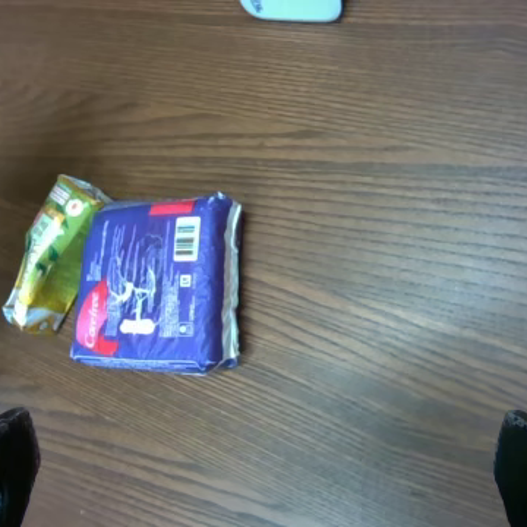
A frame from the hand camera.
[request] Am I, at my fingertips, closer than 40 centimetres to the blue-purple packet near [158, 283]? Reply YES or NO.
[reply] YES
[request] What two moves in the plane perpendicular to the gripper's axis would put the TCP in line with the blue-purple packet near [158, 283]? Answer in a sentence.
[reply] It's 7.7 centimetres left and 8.5 centimetres down in the gripper's frame.
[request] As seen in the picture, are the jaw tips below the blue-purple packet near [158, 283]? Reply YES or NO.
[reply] YES.
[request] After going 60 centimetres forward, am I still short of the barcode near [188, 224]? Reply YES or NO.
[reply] NO
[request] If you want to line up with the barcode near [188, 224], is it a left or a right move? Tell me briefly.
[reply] Confirmed: left.
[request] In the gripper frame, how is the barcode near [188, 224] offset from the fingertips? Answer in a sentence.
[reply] The TCP reaches the barcode near [188, 224] after a tool-frame translation of 5.6 centimetres left, 4.7 centimetres down and 25.1 centimetres forward.
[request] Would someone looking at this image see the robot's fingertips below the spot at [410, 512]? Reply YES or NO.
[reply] NO.
